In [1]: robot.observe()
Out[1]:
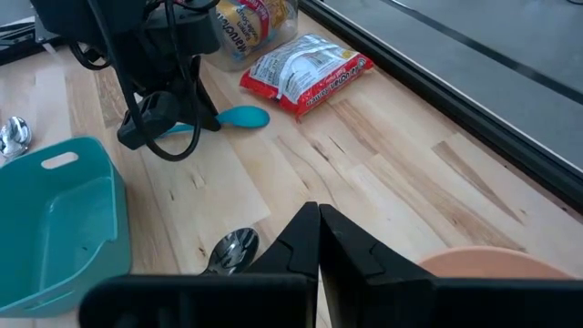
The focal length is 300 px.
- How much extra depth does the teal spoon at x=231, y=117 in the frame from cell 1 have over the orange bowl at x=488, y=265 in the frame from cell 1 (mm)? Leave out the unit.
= 179
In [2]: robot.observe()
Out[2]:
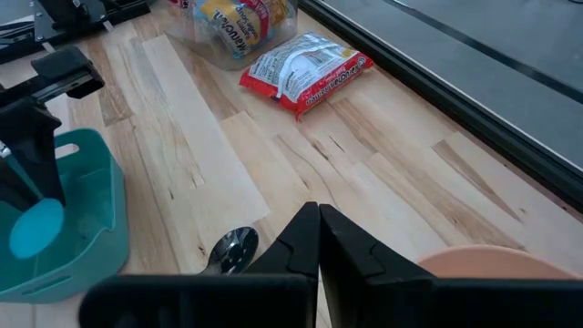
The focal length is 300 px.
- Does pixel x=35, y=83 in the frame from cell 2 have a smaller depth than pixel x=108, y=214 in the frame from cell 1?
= Yes
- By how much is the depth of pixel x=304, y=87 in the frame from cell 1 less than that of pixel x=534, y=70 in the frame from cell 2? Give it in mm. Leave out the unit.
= 1291
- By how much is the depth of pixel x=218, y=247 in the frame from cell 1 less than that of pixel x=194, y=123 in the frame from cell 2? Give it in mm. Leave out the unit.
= 116
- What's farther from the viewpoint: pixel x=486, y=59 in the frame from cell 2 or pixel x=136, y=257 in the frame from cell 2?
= pixel x=486, y=59 in the frame from cell 2
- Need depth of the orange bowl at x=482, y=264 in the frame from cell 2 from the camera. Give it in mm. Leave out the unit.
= 176
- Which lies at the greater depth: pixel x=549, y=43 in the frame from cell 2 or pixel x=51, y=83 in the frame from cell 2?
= pixel x=549, y=43 in the frame from cell 2
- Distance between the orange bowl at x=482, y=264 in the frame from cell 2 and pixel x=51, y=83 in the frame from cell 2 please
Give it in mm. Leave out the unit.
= 333
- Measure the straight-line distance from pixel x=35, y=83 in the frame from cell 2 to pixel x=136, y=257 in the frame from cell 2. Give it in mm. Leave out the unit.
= 166
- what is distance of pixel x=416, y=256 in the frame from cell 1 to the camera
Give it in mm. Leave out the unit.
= 249
